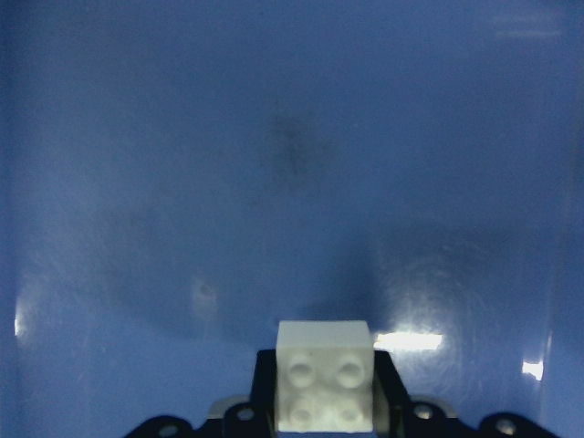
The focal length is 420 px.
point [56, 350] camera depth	0.17 m
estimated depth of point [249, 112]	0.16 m
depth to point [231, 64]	0.15 m
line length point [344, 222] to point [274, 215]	0.03 m
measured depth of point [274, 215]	0.16 m
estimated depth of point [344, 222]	0.16 m
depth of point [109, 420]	0.17 m
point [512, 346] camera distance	0.17 m
